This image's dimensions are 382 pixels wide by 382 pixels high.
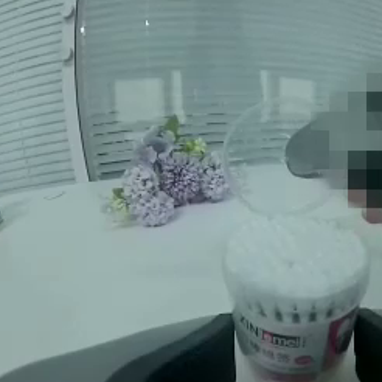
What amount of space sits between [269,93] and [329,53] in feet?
0.629

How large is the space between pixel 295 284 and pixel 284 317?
0.013m

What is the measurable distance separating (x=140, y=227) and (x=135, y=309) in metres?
0.137

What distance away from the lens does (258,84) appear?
0.501 metres

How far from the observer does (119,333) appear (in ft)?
0.468

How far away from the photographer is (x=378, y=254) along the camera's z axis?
0.154 meters

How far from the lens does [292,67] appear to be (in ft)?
1.583

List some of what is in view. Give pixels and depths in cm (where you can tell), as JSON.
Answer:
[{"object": "cotton swab container", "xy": [294, 284], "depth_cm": 6.4}, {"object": "clear lid", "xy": [260, 154]}]

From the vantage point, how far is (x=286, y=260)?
6.4cm

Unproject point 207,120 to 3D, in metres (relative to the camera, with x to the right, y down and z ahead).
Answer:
(0.031, -0.159, 0.533)

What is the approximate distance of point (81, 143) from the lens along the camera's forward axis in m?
0.546

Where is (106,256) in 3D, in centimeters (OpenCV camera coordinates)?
(-8.4, 6.2, 23.7)

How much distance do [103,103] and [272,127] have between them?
0.384 meters

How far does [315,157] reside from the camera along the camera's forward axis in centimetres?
11.0

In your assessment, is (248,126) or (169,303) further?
(248,126)

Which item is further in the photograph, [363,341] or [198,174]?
[198,174]

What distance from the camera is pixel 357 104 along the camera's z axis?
8.4cm

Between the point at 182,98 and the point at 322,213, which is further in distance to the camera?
the point at 182,98
